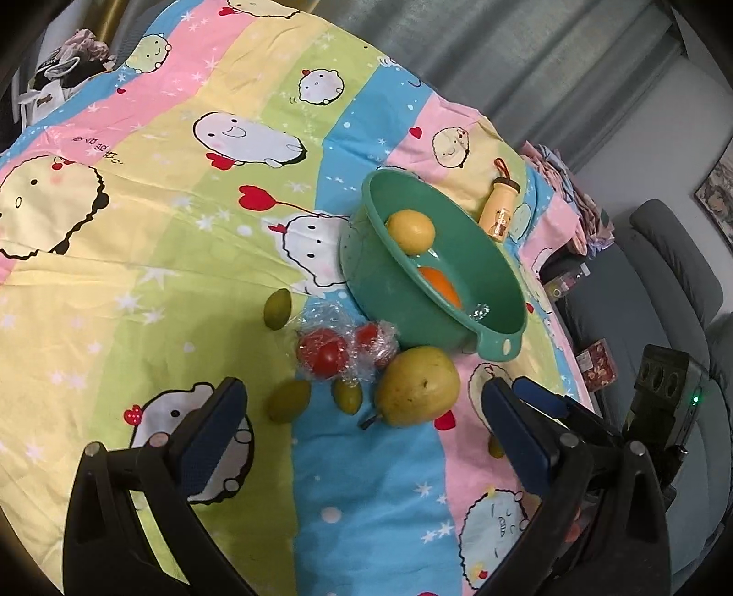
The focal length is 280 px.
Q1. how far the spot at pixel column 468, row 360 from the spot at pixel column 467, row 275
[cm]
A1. ~11.5 centimetres

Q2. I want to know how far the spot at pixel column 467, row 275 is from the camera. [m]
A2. ~0.344 metres

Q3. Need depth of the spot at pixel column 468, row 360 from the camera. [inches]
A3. ~11.1 inches

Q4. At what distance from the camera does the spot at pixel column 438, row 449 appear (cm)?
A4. ~19.5 centimetres

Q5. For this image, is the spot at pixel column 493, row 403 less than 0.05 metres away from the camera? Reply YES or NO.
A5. NO

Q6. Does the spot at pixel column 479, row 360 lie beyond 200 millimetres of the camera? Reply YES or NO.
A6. YES

